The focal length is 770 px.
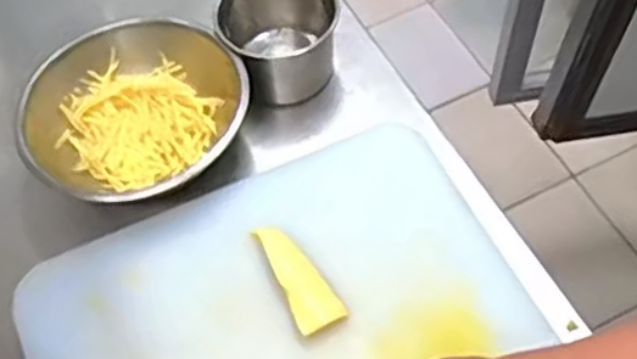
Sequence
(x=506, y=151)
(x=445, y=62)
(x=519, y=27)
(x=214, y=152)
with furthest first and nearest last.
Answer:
(x=445, y=62) → (x=506, y=151) → (x=519, y=27) → (x=214, y=152)

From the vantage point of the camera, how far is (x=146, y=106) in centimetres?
75.0

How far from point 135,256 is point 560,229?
1175mm

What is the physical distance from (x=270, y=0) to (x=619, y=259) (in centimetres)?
114.7

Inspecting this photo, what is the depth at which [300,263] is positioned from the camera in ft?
2.125

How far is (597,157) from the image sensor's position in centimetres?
167.2

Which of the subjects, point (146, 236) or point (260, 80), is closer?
point (146, 236)

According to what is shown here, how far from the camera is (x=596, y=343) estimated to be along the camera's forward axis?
0.411 m

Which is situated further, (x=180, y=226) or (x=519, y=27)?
(x=519, y=27)

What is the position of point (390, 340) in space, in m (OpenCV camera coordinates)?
(0.058, 0.130, 0.626)

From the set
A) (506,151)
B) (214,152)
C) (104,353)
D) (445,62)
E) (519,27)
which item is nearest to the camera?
(104,353)

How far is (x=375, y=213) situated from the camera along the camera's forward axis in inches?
26.33

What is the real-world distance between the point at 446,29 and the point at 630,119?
0.881m

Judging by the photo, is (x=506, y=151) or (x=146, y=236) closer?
(x=146, y=236)

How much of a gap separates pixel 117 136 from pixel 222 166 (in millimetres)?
105

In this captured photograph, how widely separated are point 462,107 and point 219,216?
1116 mm

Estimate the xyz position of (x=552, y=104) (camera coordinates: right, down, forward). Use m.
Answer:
(0.326, -0.105, 1.086)

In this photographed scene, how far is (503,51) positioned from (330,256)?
2.175ft

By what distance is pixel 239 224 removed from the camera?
670 mm

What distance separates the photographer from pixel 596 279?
1616mm

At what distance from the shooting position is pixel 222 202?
0.688 m

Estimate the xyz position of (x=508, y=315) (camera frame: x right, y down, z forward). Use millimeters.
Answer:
(154, 110, 630)

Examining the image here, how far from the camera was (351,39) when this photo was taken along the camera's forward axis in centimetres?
81.5
